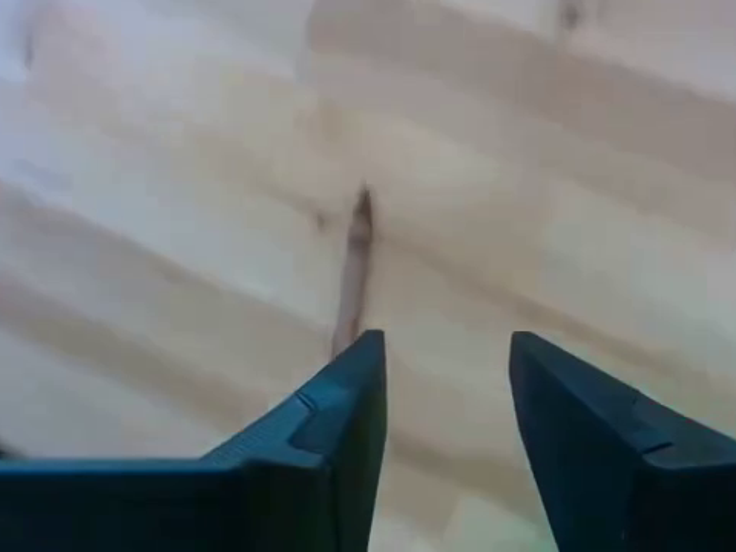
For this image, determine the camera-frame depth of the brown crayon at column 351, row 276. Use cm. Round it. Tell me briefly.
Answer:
Approximately 21cm.
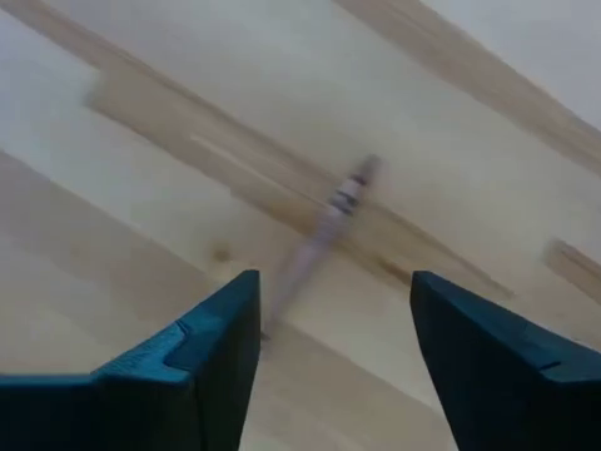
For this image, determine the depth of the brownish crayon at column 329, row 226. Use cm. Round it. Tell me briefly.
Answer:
Approximately 16cm.
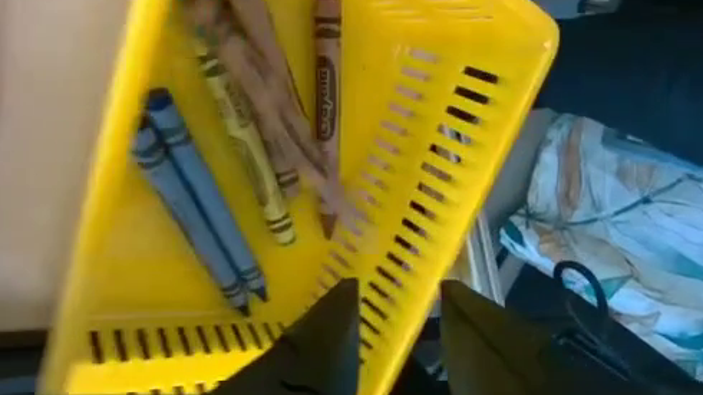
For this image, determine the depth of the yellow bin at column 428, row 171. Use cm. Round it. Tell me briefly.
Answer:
Approximately 16cm.
